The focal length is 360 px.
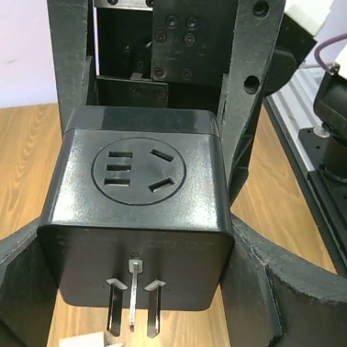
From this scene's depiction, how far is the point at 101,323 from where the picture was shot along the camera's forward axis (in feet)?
1.197

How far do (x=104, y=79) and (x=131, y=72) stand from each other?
0.053ft

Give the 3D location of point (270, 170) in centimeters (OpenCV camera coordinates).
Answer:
(13.7, -0.4, 51.9)

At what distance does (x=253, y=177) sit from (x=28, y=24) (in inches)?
18.92

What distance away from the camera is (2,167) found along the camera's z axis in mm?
559

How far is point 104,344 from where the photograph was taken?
1.074ft

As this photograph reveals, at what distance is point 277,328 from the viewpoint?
0.248 feet

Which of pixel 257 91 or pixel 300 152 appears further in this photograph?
pixel 300 152

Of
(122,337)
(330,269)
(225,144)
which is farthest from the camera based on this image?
(330,269)

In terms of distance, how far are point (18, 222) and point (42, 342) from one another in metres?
0.393

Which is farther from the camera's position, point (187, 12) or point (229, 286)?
point (187, 12)

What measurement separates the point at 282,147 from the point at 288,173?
0.061 metres

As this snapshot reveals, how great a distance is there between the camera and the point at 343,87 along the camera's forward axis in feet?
1.325

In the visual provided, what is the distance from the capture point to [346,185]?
0.473 metres

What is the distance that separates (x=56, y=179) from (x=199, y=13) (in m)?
0.114

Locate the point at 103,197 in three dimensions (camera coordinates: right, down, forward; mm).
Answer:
(-22, 8, 112)

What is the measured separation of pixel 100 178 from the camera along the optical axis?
4.59 inches

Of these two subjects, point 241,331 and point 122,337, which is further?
point 122,337

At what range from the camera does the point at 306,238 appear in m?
0.430

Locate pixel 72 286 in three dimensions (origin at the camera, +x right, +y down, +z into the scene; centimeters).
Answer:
(-3.7, 4.1, 12.8)

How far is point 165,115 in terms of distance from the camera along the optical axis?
13.7 cm

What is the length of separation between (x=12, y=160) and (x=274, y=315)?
572mm

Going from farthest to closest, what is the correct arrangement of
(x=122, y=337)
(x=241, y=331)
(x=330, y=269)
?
(x=330, y=269) > (x=122, y=337) > (x=241, y=331)
